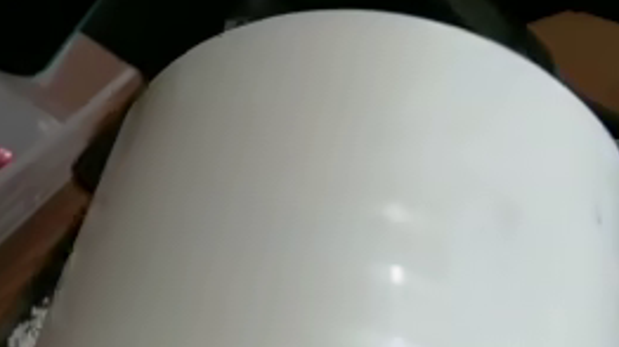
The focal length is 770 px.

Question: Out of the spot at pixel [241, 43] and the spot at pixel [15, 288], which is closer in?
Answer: the spot at pixel [241, 43]

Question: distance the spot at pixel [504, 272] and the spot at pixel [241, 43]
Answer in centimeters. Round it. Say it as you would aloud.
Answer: four centimetres

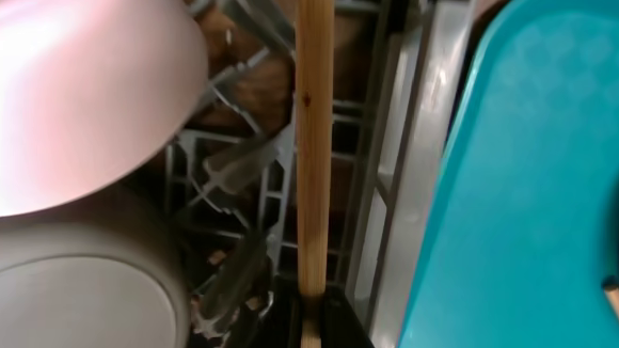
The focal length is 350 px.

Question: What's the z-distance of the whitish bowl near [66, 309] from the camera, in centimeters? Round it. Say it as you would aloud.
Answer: twelve centimetres

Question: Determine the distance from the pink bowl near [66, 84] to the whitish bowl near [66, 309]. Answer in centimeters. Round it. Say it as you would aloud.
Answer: eight centimetres

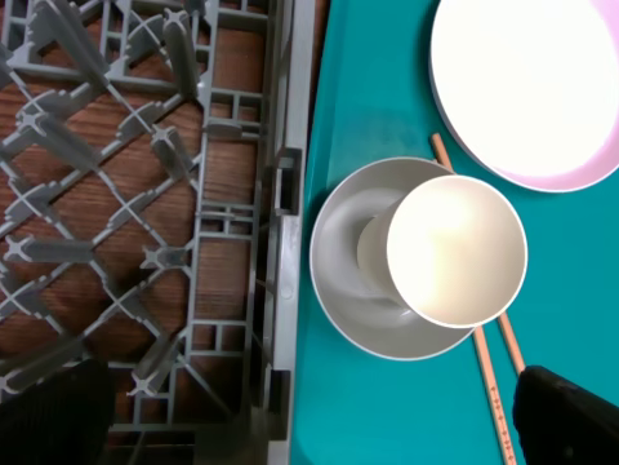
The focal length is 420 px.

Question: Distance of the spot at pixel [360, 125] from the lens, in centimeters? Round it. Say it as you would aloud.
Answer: thirty centimetres

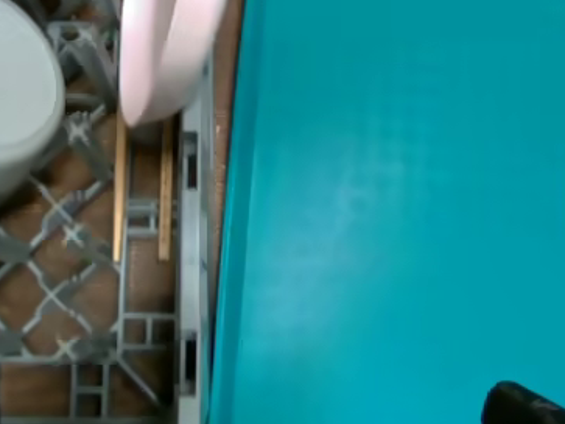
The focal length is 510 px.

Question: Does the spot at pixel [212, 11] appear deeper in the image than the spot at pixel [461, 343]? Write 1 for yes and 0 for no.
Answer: 0

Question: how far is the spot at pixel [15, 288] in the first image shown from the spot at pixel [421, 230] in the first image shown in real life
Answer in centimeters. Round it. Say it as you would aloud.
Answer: forty-five centimetres

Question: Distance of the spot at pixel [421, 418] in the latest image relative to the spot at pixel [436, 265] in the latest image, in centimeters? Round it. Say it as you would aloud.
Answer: ten centimetres

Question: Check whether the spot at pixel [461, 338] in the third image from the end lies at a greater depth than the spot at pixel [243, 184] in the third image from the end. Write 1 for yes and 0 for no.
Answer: 1

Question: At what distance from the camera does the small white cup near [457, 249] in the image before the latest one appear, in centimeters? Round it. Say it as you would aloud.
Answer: twenty-two centimetres

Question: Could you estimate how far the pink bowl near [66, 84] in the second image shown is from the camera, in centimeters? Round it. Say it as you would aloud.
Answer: nine centimetres

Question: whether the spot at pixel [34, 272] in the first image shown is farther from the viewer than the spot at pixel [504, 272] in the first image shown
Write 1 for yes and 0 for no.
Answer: 1

